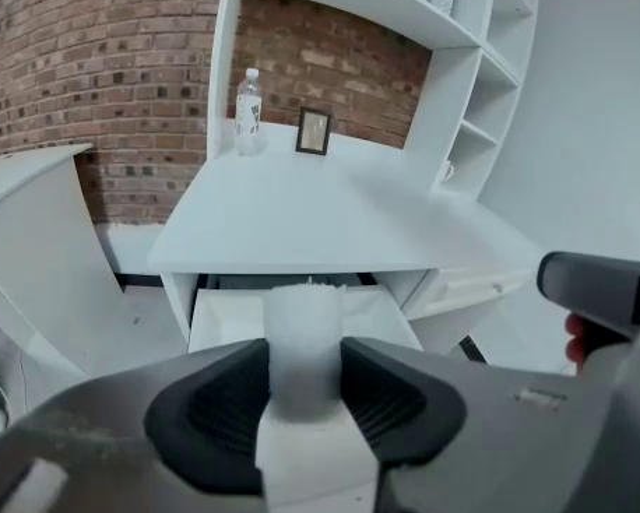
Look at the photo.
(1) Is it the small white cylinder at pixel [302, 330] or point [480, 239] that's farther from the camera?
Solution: Point [480, 239].
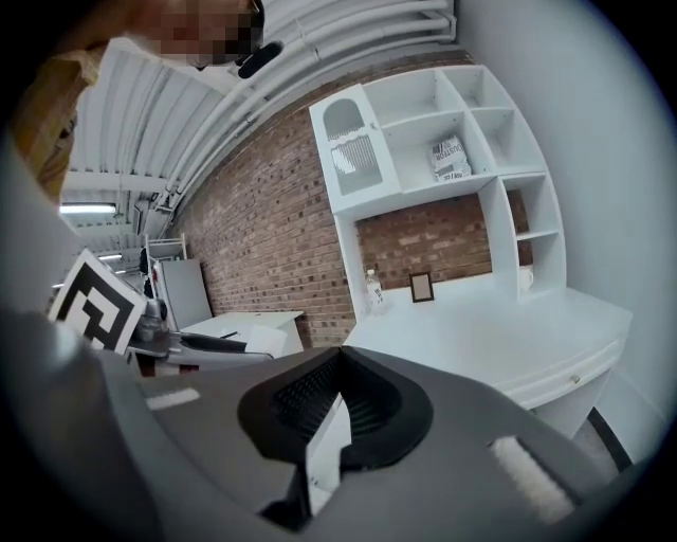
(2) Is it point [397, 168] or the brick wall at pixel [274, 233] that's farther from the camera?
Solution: The brick wall at pixel [274, 233].
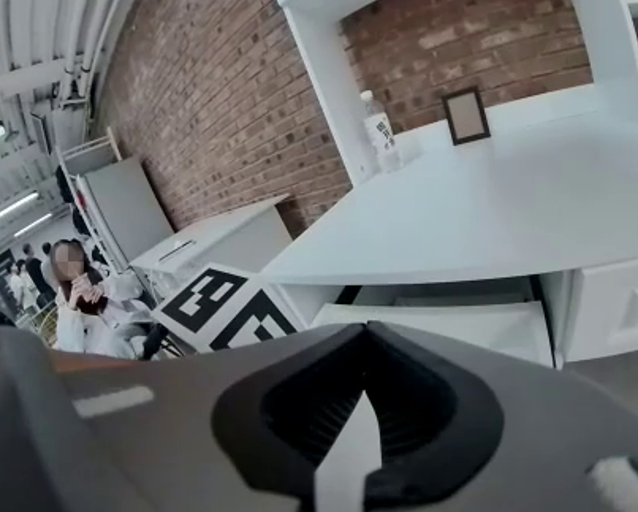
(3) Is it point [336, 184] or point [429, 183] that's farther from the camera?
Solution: Point [336, 184].
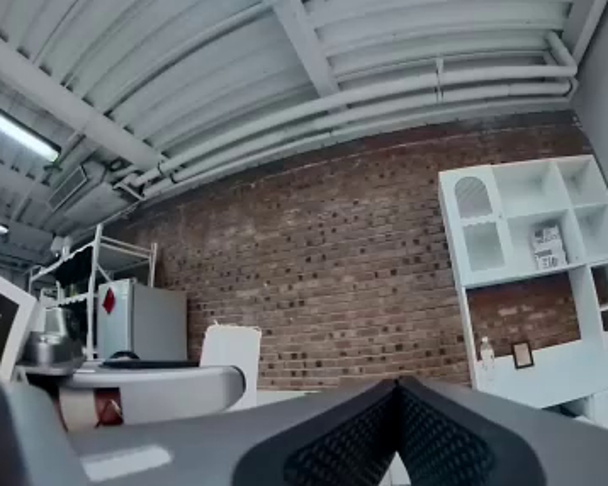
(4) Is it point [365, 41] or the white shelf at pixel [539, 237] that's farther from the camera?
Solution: Point [365, 41].
